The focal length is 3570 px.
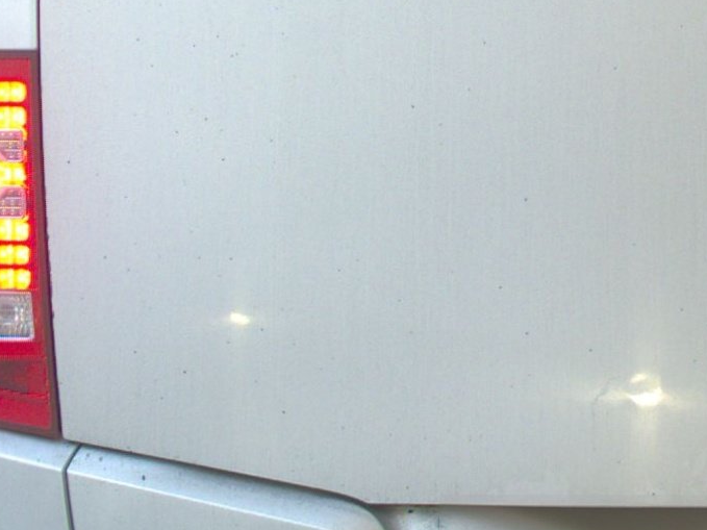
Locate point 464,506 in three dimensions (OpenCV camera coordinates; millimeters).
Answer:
(197, 422, 6302)

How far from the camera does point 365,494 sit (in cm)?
631

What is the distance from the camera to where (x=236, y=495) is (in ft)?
20.7

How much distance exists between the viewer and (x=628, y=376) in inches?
246

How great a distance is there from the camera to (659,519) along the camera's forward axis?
246 inches

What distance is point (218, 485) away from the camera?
6.29 metres

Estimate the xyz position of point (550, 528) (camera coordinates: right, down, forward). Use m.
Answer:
(0.35, 0.46, 6.27)

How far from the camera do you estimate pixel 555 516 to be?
6.26 metres

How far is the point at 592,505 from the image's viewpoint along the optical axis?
6.29 metres

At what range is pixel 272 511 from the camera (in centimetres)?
628

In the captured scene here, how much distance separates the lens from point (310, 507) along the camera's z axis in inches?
249
